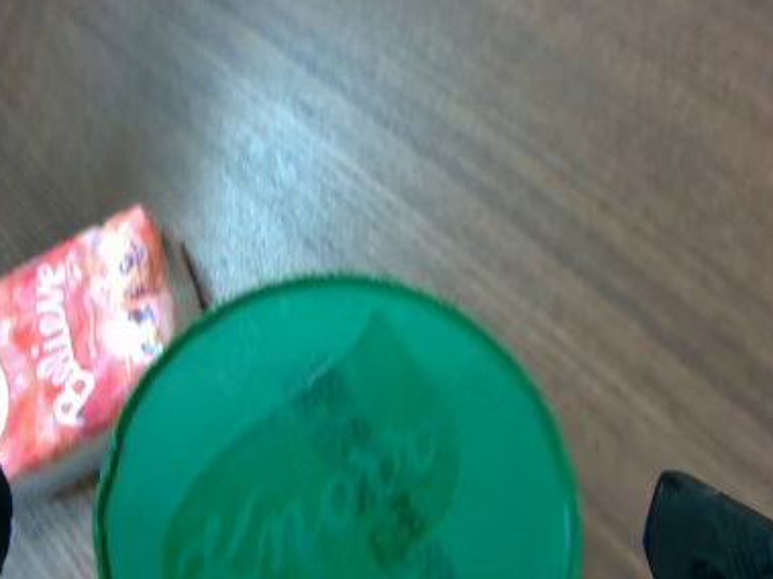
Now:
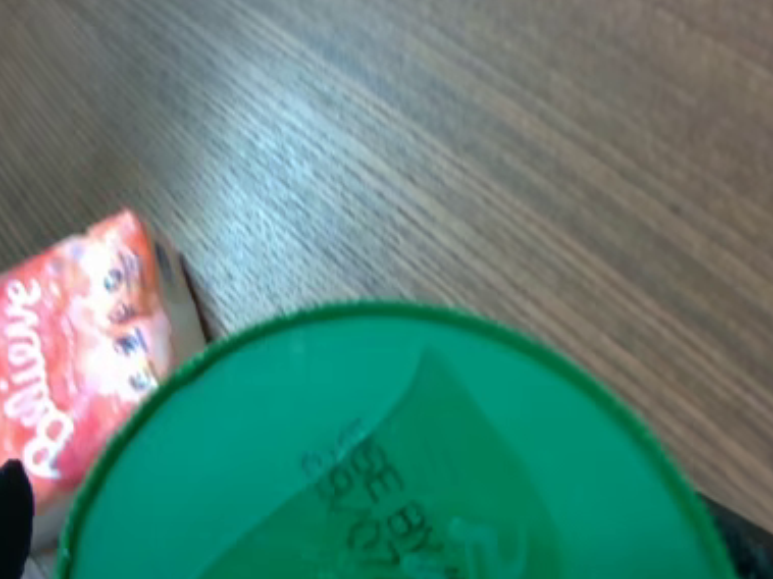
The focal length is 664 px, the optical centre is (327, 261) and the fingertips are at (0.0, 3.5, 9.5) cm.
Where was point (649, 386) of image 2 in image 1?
[576, 353]
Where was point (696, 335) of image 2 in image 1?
[616, 311]
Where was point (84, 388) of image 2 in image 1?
[103, 352]
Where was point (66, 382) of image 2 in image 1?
[88, 347]
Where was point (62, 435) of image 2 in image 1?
[85, 390]
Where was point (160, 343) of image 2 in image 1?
[165, 315]
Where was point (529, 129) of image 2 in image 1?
[482, 136]
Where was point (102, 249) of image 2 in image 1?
[117, 238]
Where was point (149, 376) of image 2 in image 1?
[157, 341]
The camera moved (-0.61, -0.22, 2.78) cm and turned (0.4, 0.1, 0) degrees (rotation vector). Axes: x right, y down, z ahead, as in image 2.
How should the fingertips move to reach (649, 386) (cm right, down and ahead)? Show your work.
In image 1: (576, 353)
Lens distortion: small
With the camera's turn undone = (576, 353) rotated by (-0.4, -0.1, 0) degrees = (575, 358)
Parallax in x = 575 − 649 = -74 px
Pixels from centre = 575 − 327 = 248 px
Depth = (focal length × move right − pixels from centre × move ahead) / parallax = (664 × (-0.61) − 248 × 2.78) / (-74) = (-405.04 − 689.44) / (-74) = -1094.48 / (-74) = 14.8 cm
Right of the camera = (x − centre x) × depth / focal length = (649 − 327) × 14.8 / 664 = 7.2 cm
Down from the camera = (y − centre y) × depth / focal length = (386 − 261) × 14.8 / 664 = 2.8 cm
From the fingertips = (right, down, depth) − fingertips = (7.2, 2.8, 14.8) − (0.0, 3.5, 9.5) = (7.2, -0.7, 5.3) cm
Between the fingers? no
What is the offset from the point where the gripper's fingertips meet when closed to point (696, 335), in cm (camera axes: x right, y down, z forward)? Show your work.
In image 1: (616, 311)
Lens distortion: small
With the camera's turn undone = (616, 311) rotated by (-0.4, -0.1, 0) degrees = (615, 316)
Parallax in x = 615 − 696 = -81 px
Pixels from centre = 615 − 327 = 288 px
Depth = (focal length × move right − pixels from centre × move ahead) / parallax = (664 × (-0.61) − 288 × 2.78) / (-81) = (-405.04 − 800.64) / (-81) = -1205.68 / (-81) = 14.9 cm
Right of the camera = (x − centre x) × depth / focal length = (696 − 327) × 14.9 / 664 = 8.3 cm
Down from the camera = (y − centre y) × depth / focal length = (335 − 261) × 14.9 / 664 = 1.7 cm
From the fingertips = (right, down, depth) − fingertips = (8.3, 1.7, 14.9) − (0.0, 3.5, 9.5) = (8.3, -1.8, 5.4) cm
Between the fingers? no
